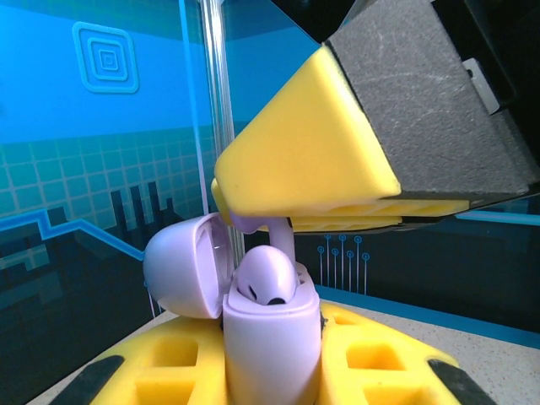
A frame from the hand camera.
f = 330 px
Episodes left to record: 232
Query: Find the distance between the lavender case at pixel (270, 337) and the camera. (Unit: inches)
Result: 2.3
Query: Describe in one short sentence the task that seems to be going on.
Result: A gripper is putting an earbud into its case or taking it out.
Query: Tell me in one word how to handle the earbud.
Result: Gently
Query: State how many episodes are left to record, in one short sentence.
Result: There are 232 episodes left to record.
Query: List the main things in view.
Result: Earbuds, open charging case, yellow gripper parts, patterned blue wall, metal pole
